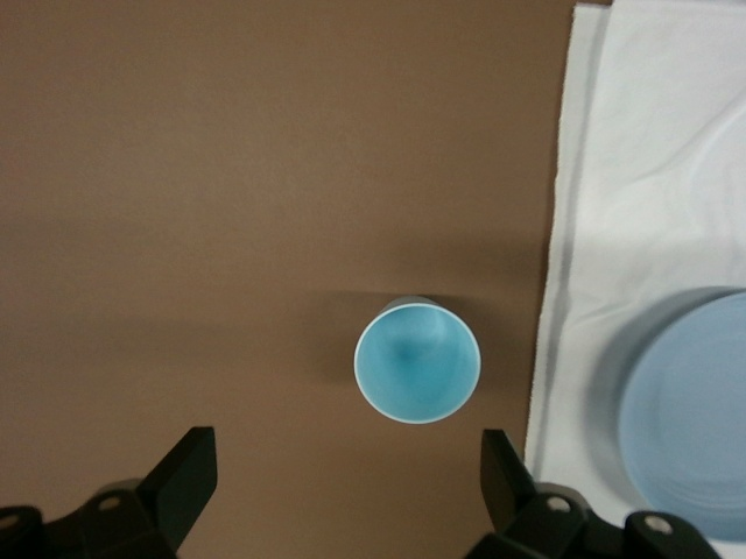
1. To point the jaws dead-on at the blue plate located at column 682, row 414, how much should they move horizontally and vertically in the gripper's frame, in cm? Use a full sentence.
To center the blue plate located at column 682, row 414 on the tool axis, the gripper moves 24.8 centimetres right and 5.4 centimetres down.
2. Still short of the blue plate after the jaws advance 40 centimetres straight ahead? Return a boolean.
false
